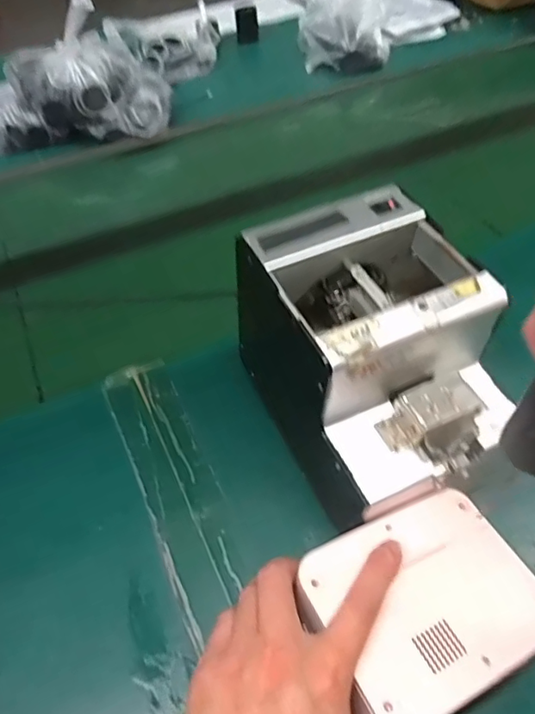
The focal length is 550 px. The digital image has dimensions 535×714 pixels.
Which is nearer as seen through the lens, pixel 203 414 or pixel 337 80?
pixel 203 414

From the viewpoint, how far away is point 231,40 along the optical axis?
3.189ft

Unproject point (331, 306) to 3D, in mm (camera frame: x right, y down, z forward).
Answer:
(47, -37, 406)

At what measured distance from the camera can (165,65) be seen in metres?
0.85

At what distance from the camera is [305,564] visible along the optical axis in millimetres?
322

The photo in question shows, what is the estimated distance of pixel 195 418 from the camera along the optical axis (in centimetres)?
44.6

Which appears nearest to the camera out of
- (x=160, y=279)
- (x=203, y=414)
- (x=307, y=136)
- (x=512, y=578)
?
(x=512, y=578)

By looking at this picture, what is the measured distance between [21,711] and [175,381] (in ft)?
0.81

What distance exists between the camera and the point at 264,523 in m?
0.39

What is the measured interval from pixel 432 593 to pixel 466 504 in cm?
6.6

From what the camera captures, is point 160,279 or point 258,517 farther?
point 160,279

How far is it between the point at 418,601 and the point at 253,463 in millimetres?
156

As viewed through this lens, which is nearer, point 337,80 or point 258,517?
point 258,517

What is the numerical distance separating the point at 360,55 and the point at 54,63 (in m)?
0.45

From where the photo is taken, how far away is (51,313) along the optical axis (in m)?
0.58

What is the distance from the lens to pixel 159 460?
423mm

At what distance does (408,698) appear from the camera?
27.7cm

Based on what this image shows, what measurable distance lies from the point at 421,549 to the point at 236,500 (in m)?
0.14

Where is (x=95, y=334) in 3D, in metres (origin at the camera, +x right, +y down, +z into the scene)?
(-0.194, -0.025, 0.611)

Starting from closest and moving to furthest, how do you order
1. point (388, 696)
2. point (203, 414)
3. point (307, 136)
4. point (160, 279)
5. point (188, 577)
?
point (388, 696), point (188, 577), point (203, 414), point (160, 279), point (307, 136)

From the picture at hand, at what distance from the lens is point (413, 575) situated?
0.32 meters

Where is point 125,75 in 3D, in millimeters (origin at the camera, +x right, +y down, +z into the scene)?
(-186, -368, 707)

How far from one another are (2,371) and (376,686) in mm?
425
